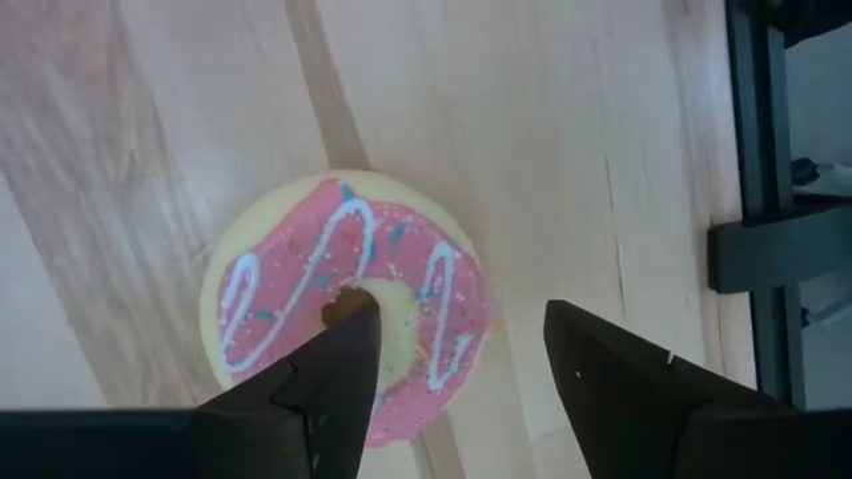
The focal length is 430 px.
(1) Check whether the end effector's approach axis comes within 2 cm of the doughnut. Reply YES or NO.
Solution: NO.
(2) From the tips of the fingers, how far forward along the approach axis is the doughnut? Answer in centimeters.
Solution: 0.5 cm.
